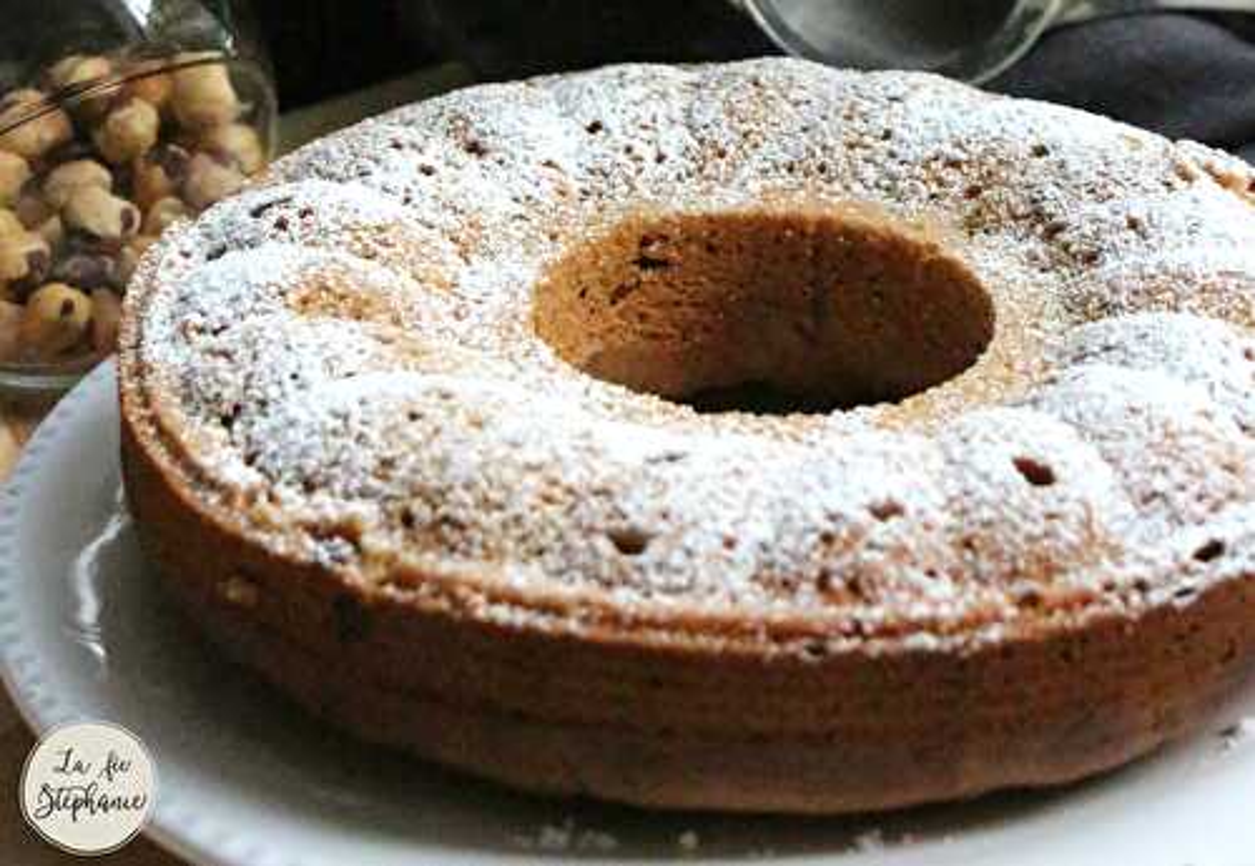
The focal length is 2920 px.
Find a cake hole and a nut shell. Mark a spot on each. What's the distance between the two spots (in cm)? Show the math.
Cake hole: at (764, 307), depth ≈ 54.1 cm
Nut shell: at (101, 214), depth ≈ 58.4 cm
Difference in the image plane ≈ 13.2 cm
Depth difference = 58.4 − 54.1 = 4.3 cm
Straight-line distance = √(difference in the image plane² + depth difference²) = √(13.2² + 4.3²) = 13.9 cm
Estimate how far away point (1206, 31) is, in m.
0.65
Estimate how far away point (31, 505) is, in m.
0.51
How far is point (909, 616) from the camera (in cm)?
43.0
